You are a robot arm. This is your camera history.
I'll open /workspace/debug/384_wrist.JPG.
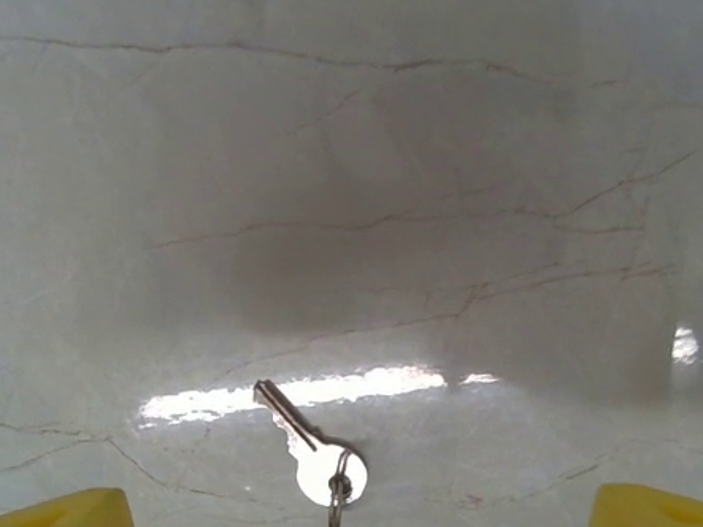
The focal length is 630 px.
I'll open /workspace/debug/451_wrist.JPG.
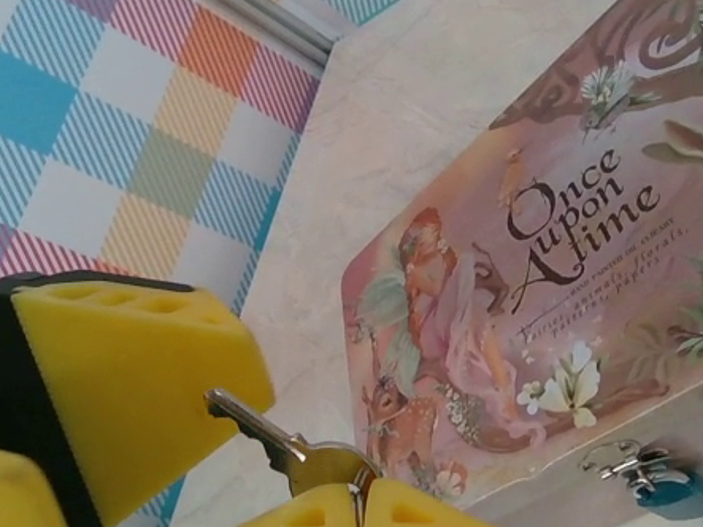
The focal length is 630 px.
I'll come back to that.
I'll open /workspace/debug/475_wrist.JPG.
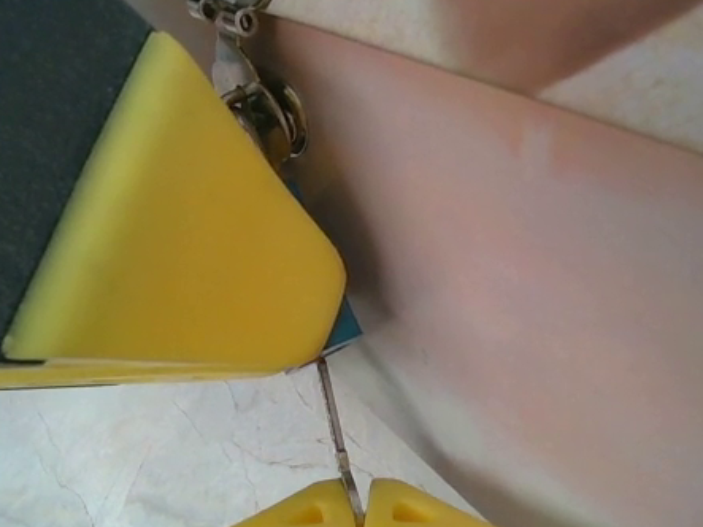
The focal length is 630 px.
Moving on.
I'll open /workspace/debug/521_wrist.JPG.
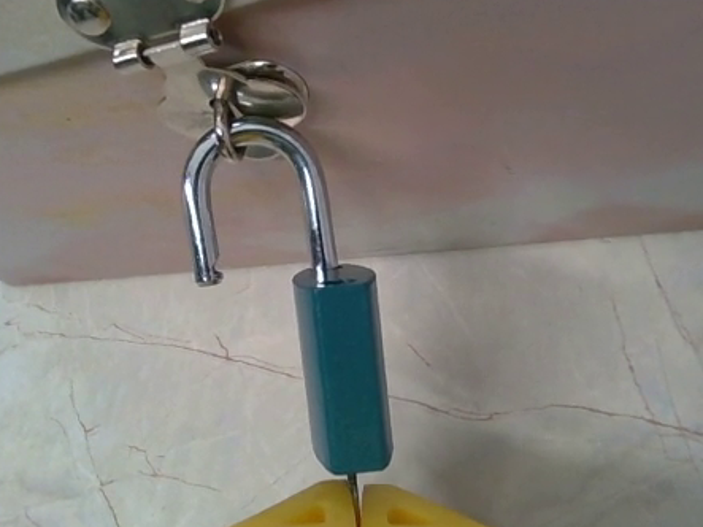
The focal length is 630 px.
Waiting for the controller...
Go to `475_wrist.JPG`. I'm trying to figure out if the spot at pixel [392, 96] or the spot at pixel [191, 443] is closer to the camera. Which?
The spot at pixel [392, 96].
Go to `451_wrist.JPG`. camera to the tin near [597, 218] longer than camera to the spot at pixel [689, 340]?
Yes.
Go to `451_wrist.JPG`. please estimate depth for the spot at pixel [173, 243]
75.9 cm.
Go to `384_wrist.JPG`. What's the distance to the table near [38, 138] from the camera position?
11.5 cm.
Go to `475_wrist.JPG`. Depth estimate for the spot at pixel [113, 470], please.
23.2 cm.
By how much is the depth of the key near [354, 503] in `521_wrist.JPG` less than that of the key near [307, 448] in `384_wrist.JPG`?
4.1 cm.
